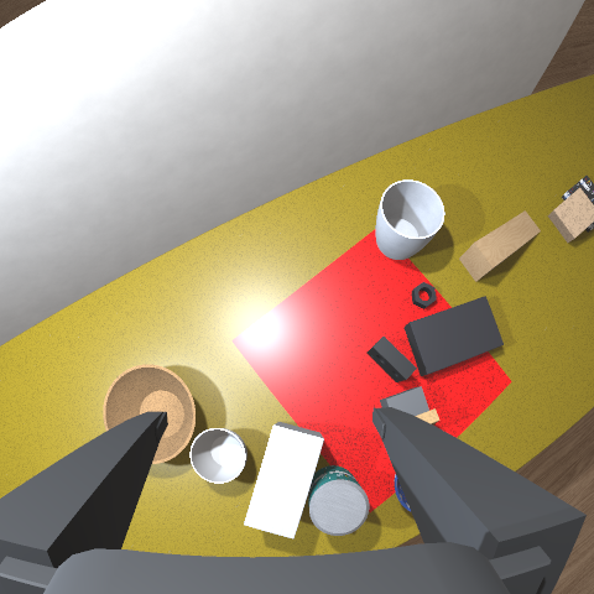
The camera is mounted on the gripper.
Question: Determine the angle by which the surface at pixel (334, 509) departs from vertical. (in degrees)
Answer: 90 degrees

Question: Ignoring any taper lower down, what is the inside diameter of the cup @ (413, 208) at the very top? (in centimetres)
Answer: 8 cm

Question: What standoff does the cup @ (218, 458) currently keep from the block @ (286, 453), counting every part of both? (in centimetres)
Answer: 2 cm

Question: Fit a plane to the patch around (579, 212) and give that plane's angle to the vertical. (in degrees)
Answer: 70 degrees

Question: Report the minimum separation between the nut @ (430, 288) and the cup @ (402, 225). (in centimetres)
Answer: 4 cm

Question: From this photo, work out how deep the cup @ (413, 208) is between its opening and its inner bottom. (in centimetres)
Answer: 10 cm

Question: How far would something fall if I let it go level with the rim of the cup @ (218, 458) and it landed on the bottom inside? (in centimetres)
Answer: 6 cm

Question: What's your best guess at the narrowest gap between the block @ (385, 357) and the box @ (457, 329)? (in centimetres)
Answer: 2 cm

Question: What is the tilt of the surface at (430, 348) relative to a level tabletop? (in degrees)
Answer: 0 degrees

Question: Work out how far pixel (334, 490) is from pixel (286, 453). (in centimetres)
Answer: 7 cm

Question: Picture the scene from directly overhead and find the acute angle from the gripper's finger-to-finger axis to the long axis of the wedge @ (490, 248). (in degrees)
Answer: 31 degrees

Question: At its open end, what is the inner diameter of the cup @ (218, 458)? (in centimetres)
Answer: 7 cm

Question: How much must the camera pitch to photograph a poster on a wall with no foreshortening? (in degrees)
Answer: 75 degrees

